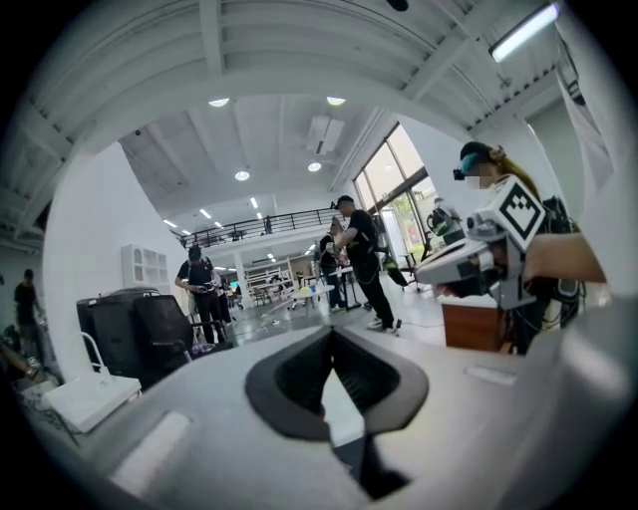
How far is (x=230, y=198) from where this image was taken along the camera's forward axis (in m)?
5.92

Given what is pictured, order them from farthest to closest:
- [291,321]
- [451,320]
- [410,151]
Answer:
[410,151]
[291,321]
[451,320]

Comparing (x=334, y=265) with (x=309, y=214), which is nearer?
(x=334, y=265)

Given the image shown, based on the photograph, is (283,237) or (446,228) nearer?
(446,228)

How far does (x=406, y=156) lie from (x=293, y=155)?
4162mm

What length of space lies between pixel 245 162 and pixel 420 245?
6931mm

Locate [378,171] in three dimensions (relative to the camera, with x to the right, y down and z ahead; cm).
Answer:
(192.7, -299.0, 502.0)

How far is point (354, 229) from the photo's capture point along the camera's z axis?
1515mm

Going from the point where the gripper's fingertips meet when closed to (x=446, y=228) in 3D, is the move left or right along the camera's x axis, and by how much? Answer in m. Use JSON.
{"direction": "right", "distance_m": 2.113}

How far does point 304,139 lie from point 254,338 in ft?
20.13

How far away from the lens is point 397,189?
4371 mm

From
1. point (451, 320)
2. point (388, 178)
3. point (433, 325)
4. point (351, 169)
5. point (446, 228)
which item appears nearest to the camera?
point (451, 320)

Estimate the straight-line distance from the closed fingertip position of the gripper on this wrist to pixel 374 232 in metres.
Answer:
1.53

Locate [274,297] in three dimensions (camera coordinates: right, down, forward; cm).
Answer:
(-197.7, 173.2, 548.0)

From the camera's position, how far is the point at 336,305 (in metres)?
2.94

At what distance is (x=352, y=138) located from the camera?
188.85 inches

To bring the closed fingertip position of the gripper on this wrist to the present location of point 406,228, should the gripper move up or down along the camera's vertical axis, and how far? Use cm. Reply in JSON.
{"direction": "up", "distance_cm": 83.8}

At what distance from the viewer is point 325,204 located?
7.25 metres

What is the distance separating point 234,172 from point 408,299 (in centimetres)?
723.0

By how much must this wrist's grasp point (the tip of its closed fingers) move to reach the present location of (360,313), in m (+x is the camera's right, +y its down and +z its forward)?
(0.561, 0.963, 2.261)

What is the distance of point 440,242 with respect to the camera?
119.41 inches

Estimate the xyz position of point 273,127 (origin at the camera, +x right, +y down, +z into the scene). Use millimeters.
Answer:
(-1712, -4102, 3919)

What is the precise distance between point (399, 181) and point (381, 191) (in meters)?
0.96

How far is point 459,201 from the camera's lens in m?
2.44

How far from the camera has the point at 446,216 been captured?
224.2 cm

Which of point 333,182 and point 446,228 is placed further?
point 333,182

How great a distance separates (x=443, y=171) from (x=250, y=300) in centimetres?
720.8
